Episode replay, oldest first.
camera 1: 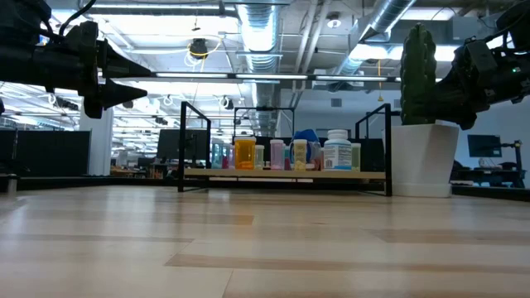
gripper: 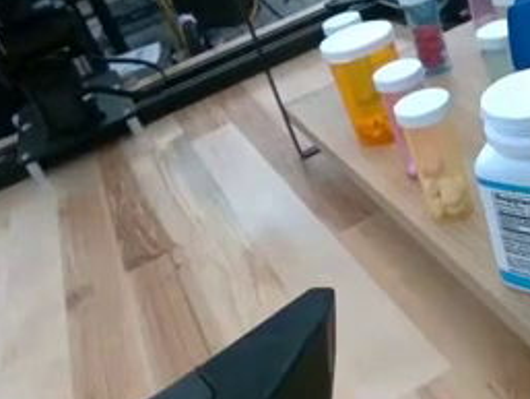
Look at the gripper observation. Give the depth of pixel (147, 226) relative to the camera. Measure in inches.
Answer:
Around 21.6 inches
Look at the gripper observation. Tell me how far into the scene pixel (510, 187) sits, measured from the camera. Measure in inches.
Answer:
Around 9.0 inches
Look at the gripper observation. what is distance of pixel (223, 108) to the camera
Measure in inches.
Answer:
Around 28.3 inches
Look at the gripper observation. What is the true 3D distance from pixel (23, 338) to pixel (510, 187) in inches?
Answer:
Around 14.2 inches
